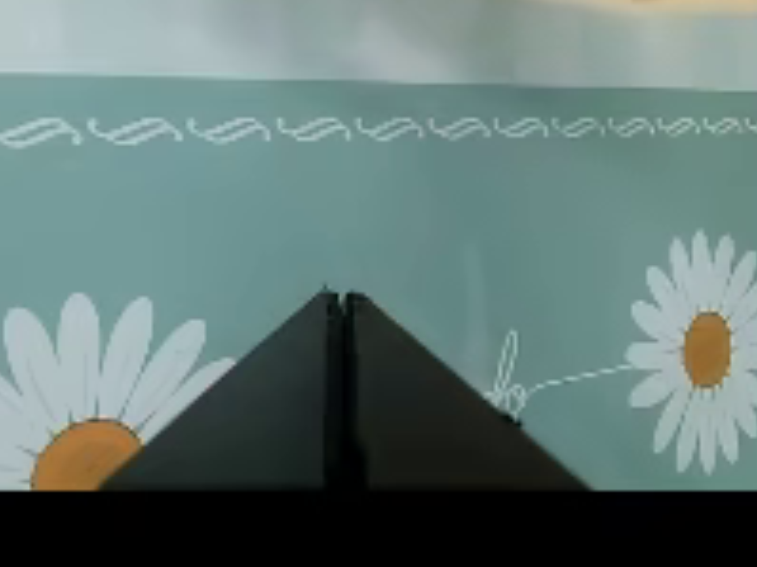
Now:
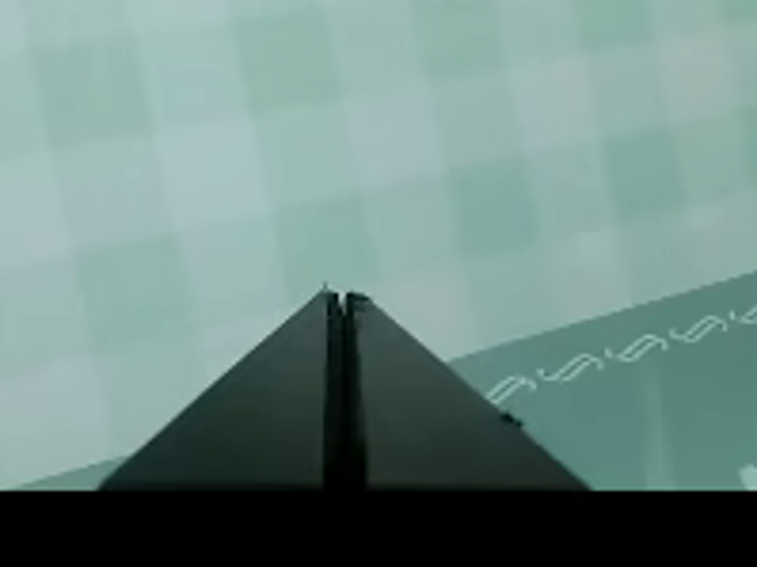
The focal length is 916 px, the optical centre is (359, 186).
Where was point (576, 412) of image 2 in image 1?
[520, 172]
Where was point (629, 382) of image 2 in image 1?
[568, 158]
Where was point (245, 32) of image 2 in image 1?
out of view
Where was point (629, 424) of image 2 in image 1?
[563, 198]
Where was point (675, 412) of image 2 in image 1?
[602, 199]
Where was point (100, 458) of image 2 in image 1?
[43, 65]
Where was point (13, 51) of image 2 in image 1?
out of view
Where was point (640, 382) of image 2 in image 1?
[578, 161]
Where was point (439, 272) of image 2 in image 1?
out of view
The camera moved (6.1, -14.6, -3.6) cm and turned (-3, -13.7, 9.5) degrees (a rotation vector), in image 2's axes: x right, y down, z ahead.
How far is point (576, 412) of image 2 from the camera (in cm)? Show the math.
Same point in image 1: (520, 172)
Lens distortion: small
Without the rotation = (520, 172) rotated by (3, 13.7, -9.5) degrees = (751, 73)
Parallax in y = 73 − 412 = -339 px
Pixels from centre = 73 − 186 = -113 px
Depth = (focal length × move down − pixels from centre × move ahead) / parallax = (916 × (-14.6) − (-113) × (-3.6)) / (-339) = (-13373.6 − 406.8) / (-339) = -13780.4 / (-339) = 40.7 cm
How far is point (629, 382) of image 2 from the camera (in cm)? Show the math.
Same point in image 1: (568, 158)
Lens distortion: small
Without the rotation = (568, 158) rotated by (3, 13.7, -9.5) degrees = (804, 49)
Parallax in y = 49 − 382 = -333 px
Pixels from centre = 49 − 186 = -137 px
Depth = (focal length × move down − pixels from centre × move ahead) / parallax = (916 × (-14.6) − (-137) × (-3.6)) / (-333) = (-13373.6 − 493.2) / (-333) = -13866.8 / (-333) = 41.6 cm
